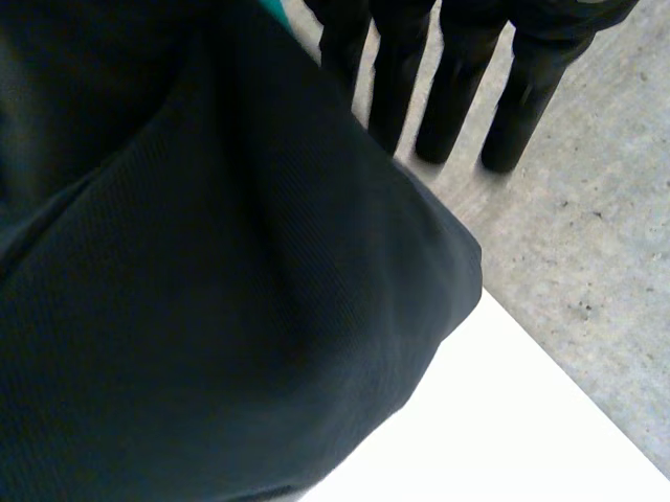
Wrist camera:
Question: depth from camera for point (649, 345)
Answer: Depth: 0.481 metres.

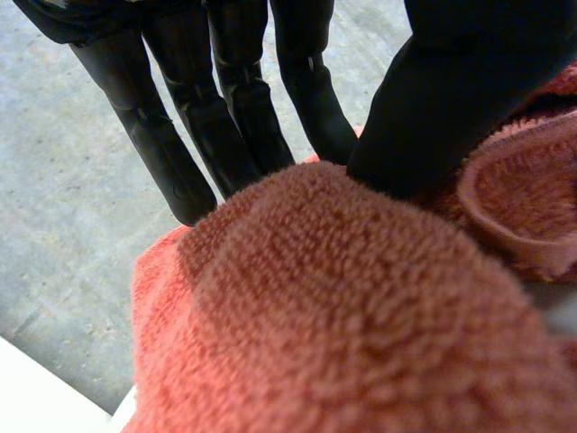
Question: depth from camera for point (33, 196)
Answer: Depth: 0.390 metres.

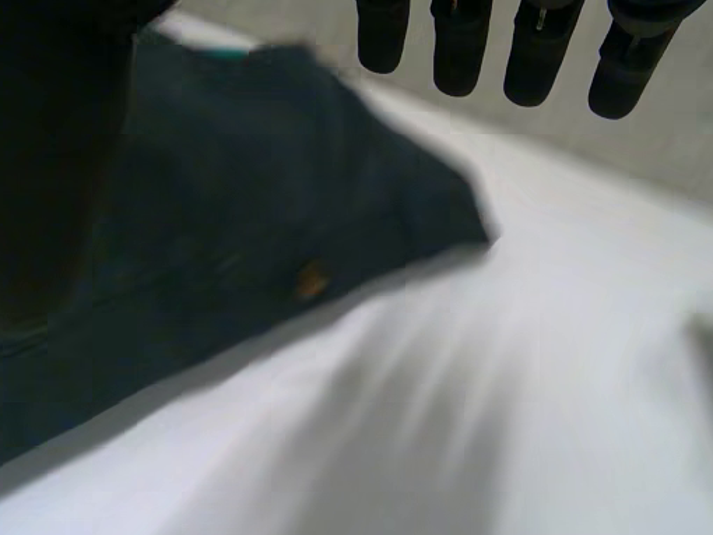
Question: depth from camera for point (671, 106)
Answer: Depth: 0.608 metres.

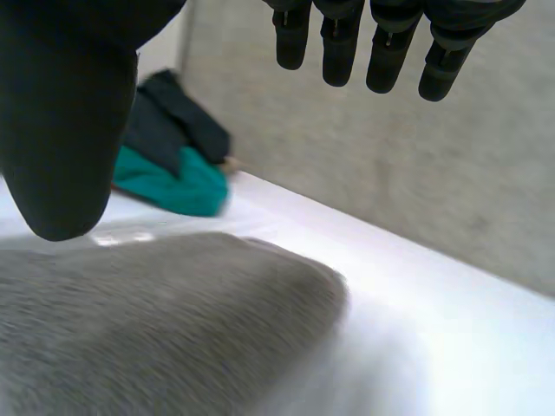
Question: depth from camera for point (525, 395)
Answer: Depth: 0.269 metres.

